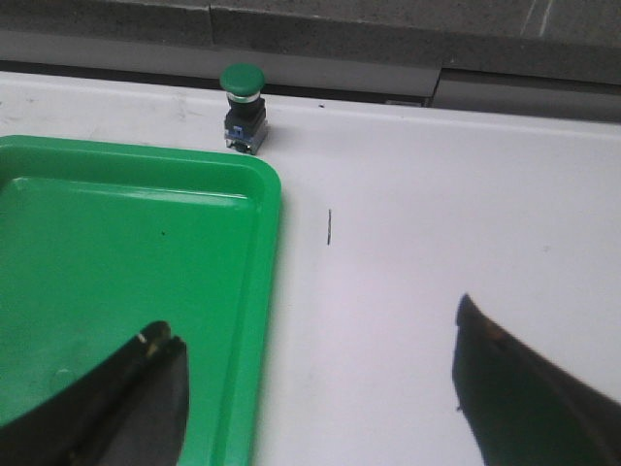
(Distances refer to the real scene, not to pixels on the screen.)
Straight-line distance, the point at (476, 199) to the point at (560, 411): 38.8cm.
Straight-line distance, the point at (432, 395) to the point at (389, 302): 7.3cm.
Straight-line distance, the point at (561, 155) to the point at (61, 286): 46.6cm.
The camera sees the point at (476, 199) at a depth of 43.9cm.
